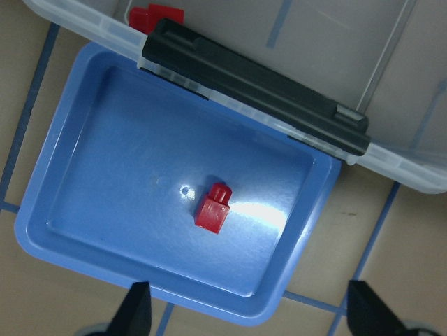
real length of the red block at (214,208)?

Around 6.1 cm

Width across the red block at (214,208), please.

Around 3.6 cm

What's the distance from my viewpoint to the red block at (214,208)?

Around 39.0 cm

